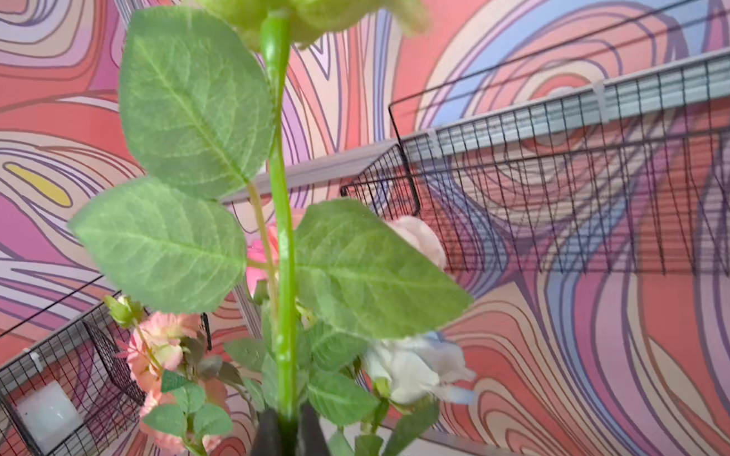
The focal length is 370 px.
[request] Need to know the nearer one: the spot at x=623, y=299 or the spot at x=478, y=324.
[reply] spot at x=623, y=299
[request] What's the range from the camera to the spot at x=34, y=429 in inches?
[reply] 14.1
[request] is the spot at x=177, y=351 nearer to camera compared to the spot at x=123, y=189
[reply] no
[request] How far away from the viewer does the spot at x=9, y=215 sit in inches?
[reply] 17.4
[request] camera to the spot at x=68, y=304 distance pls
Give it in inches.
[reply] 19.7
